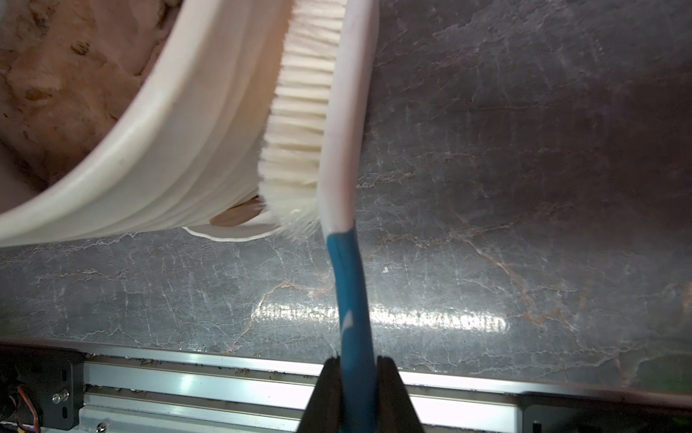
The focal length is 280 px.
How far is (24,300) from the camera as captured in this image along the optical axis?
0.311 metres

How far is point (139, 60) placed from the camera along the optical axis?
0.147 m

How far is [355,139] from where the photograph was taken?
91 millimetres

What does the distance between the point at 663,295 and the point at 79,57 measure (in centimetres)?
39.1

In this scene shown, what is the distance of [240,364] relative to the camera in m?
0.260

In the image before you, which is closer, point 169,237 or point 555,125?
point 555,125

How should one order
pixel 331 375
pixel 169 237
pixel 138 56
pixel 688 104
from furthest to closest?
pixel 169 237 > pixel 688 104 > pixel 138 56 > pixel 331 375

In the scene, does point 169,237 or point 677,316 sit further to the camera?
point 169,237

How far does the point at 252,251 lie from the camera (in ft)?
0.840

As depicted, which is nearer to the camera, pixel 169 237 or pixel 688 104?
pixel 688 104

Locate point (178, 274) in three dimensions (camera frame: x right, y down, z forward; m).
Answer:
(-0.158, 0.051, 0.272)

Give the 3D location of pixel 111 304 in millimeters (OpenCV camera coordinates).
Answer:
(-233, 82, 288)

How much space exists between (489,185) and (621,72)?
11.7 centimetres

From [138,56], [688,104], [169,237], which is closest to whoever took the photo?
[138,56]

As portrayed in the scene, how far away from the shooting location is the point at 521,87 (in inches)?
8.23

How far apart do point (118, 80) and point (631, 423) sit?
0.378 metres

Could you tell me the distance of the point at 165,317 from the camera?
276 mm

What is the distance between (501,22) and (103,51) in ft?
0.853

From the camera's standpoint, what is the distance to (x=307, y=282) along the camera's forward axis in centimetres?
24.5

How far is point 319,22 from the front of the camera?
103 mm

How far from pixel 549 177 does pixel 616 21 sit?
113mm

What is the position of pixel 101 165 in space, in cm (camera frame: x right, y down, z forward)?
(-7.1, -1.4, 8.4)

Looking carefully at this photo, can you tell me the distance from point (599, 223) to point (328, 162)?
0.222 meters
